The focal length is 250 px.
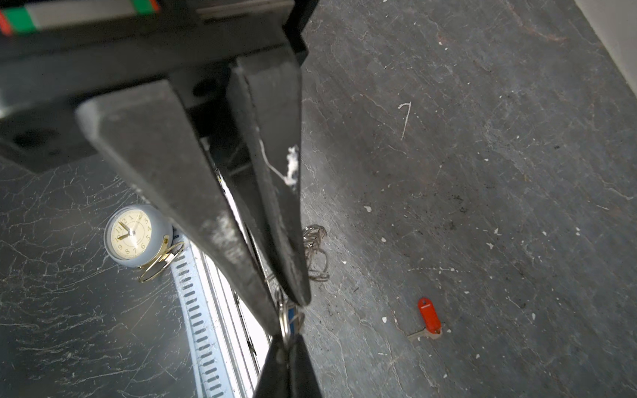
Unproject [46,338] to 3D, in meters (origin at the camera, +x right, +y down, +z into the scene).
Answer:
(-0.413, 0.199, 0.332)

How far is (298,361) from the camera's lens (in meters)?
0.075

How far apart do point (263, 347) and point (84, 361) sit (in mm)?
268

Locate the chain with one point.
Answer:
(315, 249)

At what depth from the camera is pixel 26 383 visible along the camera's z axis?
1.048 feet

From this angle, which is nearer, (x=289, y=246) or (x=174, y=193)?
(x=174, y=193)

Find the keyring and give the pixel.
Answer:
(287,323)

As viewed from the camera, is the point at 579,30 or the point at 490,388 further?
the point at 579,30

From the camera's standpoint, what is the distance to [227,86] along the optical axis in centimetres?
7.2

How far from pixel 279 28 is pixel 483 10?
2.014 feet

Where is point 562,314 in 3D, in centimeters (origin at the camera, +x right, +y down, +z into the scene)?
(36.6, 16.5, 42.9)

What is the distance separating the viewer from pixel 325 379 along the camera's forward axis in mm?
373

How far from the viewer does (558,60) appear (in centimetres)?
51.0

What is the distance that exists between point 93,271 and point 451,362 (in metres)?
0.565

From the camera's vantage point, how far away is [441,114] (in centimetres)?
46.8

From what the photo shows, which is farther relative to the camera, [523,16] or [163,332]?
[523,16]

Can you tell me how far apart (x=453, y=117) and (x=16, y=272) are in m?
0.759

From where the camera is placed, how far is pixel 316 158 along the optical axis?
430mm

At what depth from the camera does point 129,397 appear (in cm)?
33.3
